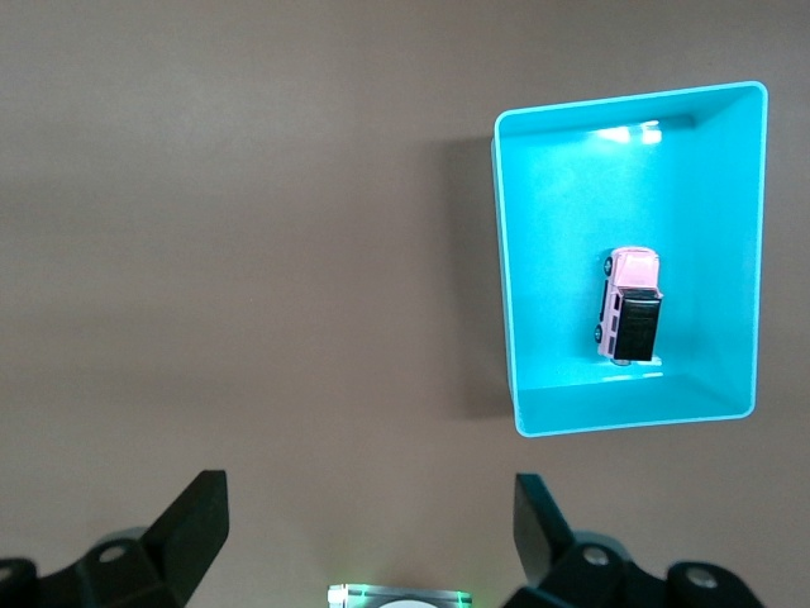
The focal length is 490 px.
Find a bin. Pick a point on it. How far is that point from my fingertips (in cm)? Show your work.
Where the fingertips would meet: at (375, 484), depth: about 16.4 cm
Bin: at (633, 412), depth: about 51.7 cm
Ahead = object depth - fingertip depth = 51.7 - 16.4 = 35.3 cm
Right of the fingertips: about 25.0 cm
Down from the fingertips: about 5.3 cm
Straight-line distance = sqrt(ahead^2 + right^2 + down^2) = sqrt(35.3^2 + 25.0^2 + 5.3^2) = 43.6 cm
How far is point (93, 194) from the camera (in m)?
0.566
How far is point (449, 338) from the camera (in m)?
0.590
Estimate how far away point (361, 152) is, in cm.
54.7
